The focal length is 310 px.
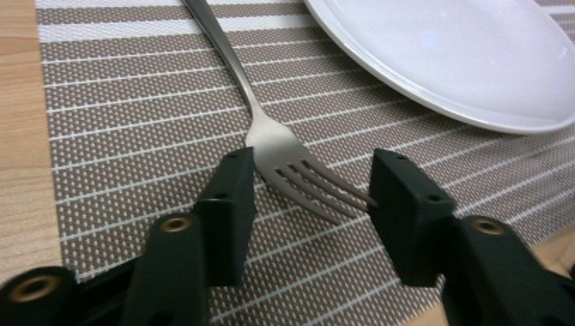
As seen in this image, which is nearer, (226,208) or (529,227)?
(226,208)

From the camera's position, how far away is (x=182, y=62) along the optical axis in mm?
141

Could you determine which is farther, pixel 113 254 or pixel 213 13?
pixel 213 13

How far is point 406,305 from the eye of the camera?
11.0 cm

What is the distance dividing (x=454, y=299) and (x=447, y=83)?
0.140 meters

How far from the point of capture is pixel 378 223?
0.094m

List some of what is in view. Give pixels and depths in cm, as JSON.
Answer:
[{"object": "silver fork", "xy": [268, 136], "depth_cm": 11.6}, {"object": "white plate", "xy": [451, 58], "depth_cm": 19.1}, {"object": "striped placemat", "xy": [127, 100], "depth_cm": 12.3}]

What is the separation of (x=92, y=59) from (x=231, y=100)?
0.062m

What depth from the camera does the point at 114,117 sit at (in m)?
0.118

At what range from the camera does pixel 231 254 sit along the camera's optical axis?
0.072m

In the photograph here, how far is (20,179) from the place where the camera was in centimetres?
9.8

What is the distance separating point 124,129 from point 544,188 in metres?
0.203

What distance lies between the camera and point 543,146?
177mm

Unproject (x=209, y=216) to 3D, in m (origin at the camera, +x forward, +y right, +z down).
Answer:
(0.071, -0.018, 0.012)

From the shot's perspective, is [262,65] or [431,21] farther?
[431,21]

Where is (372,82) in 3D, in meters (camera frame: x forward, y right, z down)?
(0.167, 0.046, -0.044)

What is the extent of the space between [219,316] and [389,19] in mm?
195

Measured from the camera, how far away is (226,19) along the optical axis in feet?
0.538
